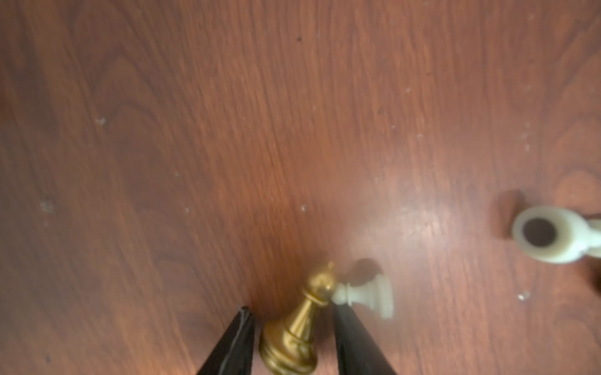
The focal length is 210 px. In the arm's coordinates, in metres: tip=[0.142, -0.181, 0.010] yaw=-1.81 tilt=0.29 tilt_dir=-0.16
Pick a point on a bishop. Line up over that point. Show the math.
Bishop: pixel (299, 331)
Spot straight below the gripper: (297, 308)
Offset right in the picture ≈ 0.000 m
Offset up in the picture ≈ -0.005 m
Picture right, in the arm's axes = (cos(yaw), sin(yaw)) = (cos(-1.81), sin(-1.81)) = (-0.237, -0.972)
Picture up, in the arm's axes = (-sin(yaw), cos(yaw)) = (0.972, -0.237)
Move = offset right × picture right + offset up × picture up = 0.000 × (-0.237, -0.972) + (-0.005) × (0.972, -0.237) = (-0.005, 0.001) m
New position = tip + move = (0.142, -0.181) + (-0.005, 0.001) = (0.137, -0.180) m
Length of the move = √((-0.005)² + 0.001²) = 0.005 m
Already lined up (within 0.02 m)? 0.005 < 0.02, so yes
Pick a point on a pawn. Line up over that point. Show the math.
Pawn: pixel (364, 297)
Spot straight below the gripper: (297, 308)
Offset right in the picture ≈ 0.032 m
Offset up in the picture ≈ 0.002 m
Picture right, in the arm's axes = (cos(yaw), sin(yaw)) = (cos(-1.81), sin(-1.81)) = (-0.237, -0.972)
Picture up, in the arm's axes = (-sin(yaw), cos(yaw)) = (0.972, -0.237)
Move = offset right × picture right + offset up × picture up = 0.032 × (-0.237, -0.972) + 0.002 × (0.972, -0.237) = (-0.006, -0.032) m
New position = tip + move = (0.142, -0.181) + (-0.006, -0.032) = (0.136, -0.213) m
Length of the move = √((-0.006)² + (-0.032)²) = 0.033 m
Already lined up (within 0.02 m)? 0.033 ≥ 0.02, so no
